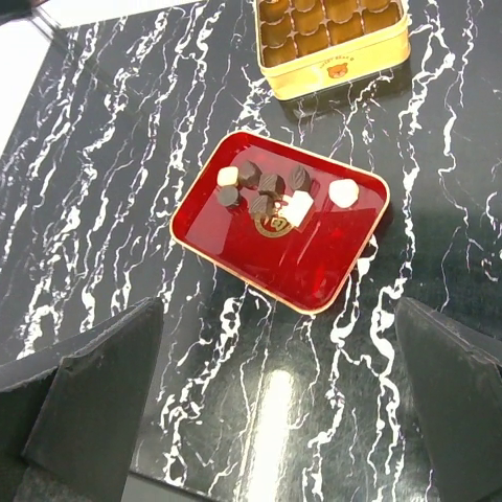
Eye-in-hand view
Q: Can you confirm whether the glossy red tray at [300, 266] is wider than 0.11 m? (Y/N)
A: Y
Q: In the image, to move the glossy red tray at [300, 266] to the gold tin at [374, 49], is the direction down or up?
A: up
Q: Does the gold tin at [374, 49] have to move left or right to be centred horizontally in the picture?
A: left
